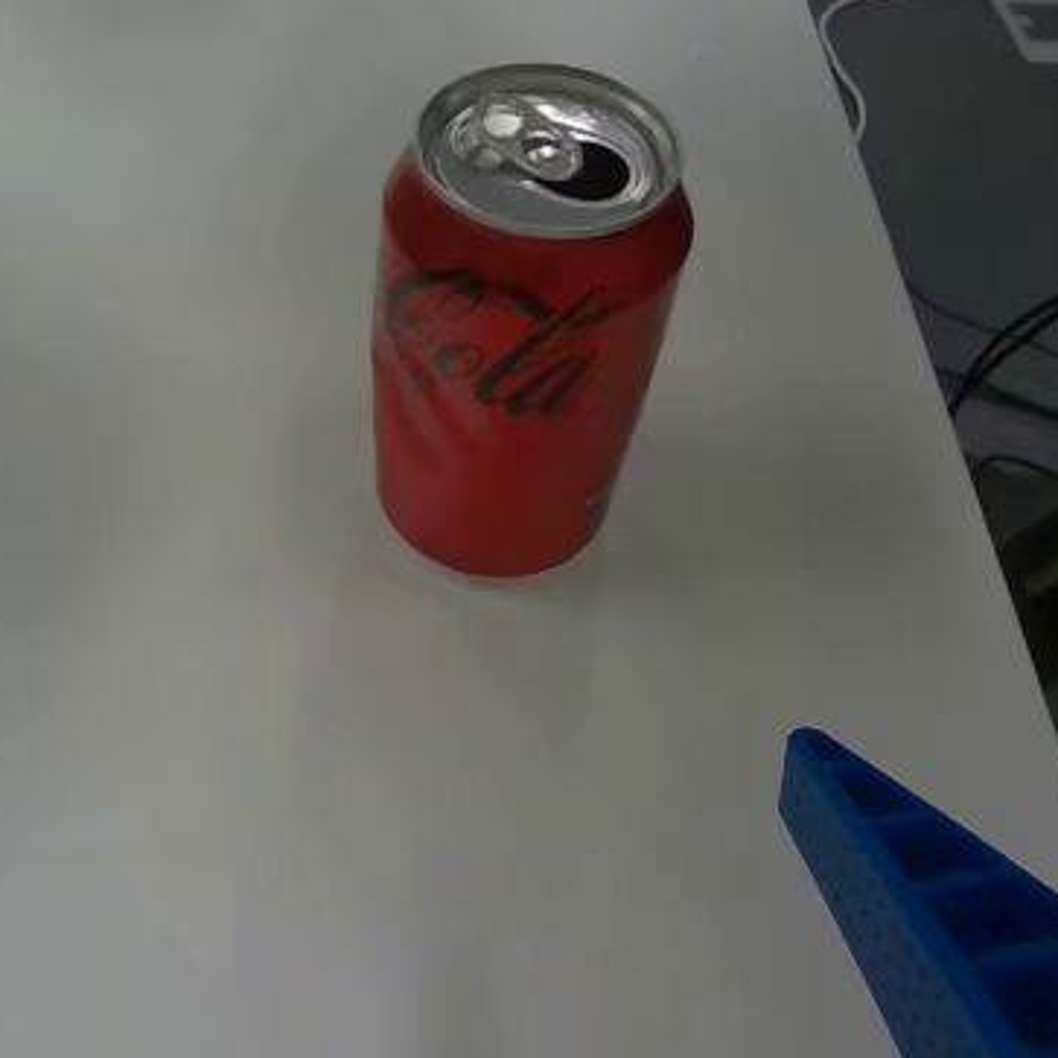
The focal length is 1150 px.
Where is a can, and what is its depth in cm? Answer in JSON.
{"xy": [526, 333], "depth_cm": 23.0}
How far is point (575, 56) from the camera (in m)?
0.47
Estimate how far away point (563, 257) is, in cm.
22.0
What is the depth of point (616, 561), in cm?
31.6
